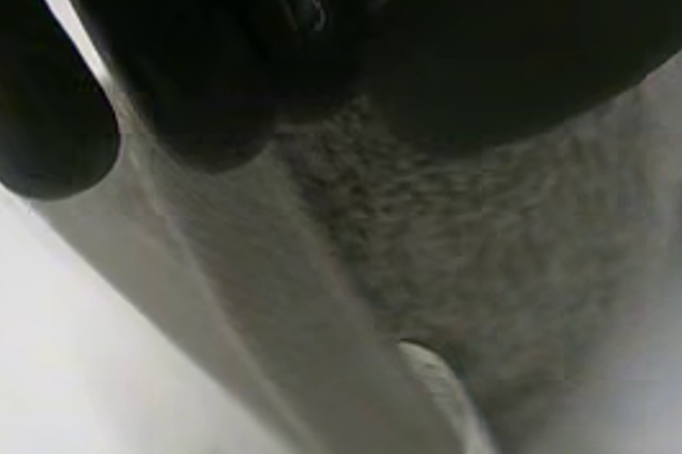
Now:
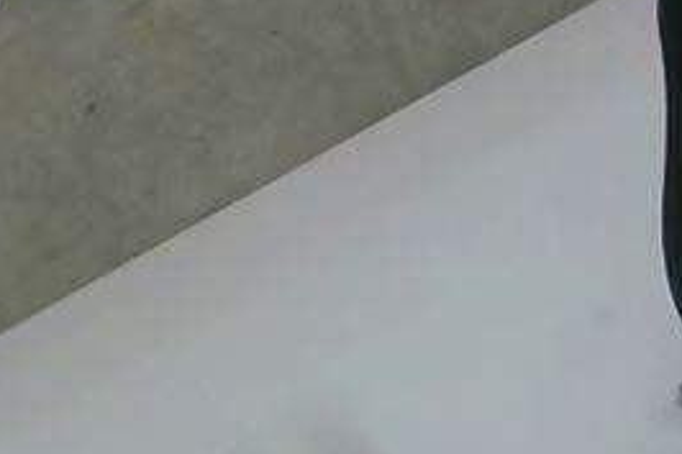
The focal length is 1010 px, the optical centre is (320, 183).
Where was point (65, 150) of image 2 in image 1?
out of view
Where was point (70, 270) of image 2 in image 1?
out of view
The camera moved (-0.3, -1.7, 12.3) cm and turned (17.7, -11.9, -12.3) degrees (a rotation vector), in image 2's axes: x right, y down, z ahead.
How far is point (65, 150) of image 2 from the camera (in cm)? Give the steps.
Same point in image 1: out of view, so can't triangulate
Estimated depth ≈ 64.3 cm
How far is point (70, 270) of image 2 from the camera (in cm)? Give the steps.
Same point in image 1: out of view, so can't triangulate
Estimated depth ≈ 65.6 cm
